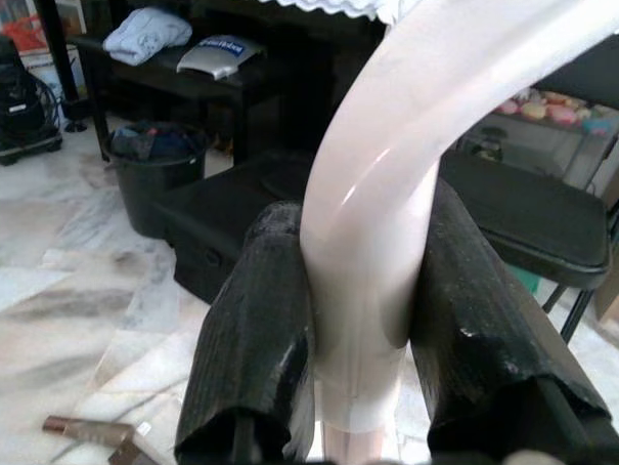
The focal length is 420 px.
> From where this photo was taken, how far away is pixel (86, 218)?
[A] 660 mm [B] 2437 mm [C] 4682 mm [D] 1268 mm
D
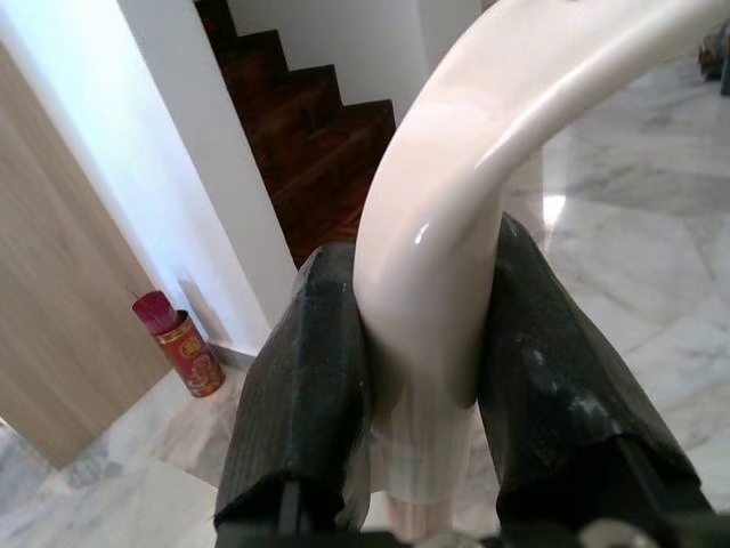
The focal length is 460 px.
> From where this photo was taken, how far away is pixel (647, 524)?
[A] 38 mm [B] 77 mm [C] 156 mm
B
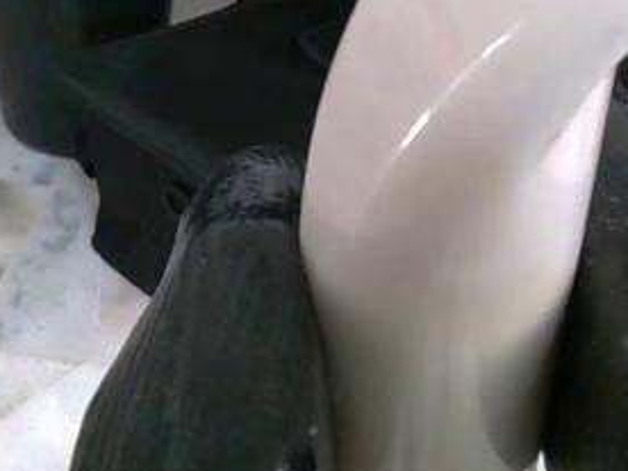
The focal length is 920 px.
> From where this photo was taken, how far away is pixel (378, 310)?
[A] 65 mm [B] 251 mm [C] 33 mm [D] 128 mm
A
